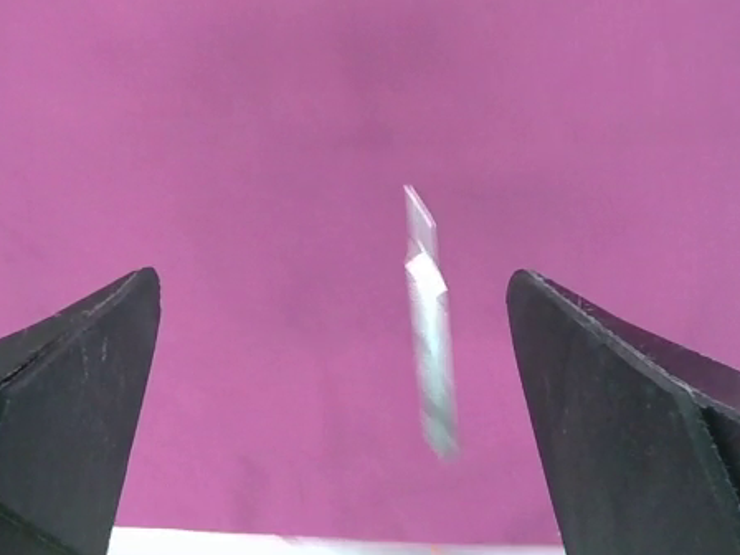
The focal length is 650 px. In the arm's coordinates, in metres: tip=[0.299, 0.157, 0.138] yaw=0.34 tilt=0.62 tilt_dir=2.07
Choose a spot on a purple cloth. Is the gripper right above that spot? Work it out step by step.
Purple cloth: at (111, 40)
Going straight down, the gripper lands at: (370, 175)
Error right in the image ~ -0.104 m
Error up in the image ~ 0.053 m
Image right, in the arm's axes = (cos(yaw), sin(yaw)) = (cos(0.34), sin(0.34)) = (0.943, 0.333)
Image up, in the arm's axes = (-sin(yaw), cos(yaw)) = (-0.333, 0.943)
Move = error right * image right + error up * image up = -0.104 * (0.943, 0.333) + 0.053 * (-0.333, 0.943) = (-0.116, 0.015) m
Target = tip + move = (0.299, 0.157) + (-0.116, 0.015) = (0.183, 0.172) m
Length of the move = sqrt((-0.116)**2 + 0.015**2) = 0.117 m
Lined up (within 0.02 m)? 0.117 >= 0.02, so no
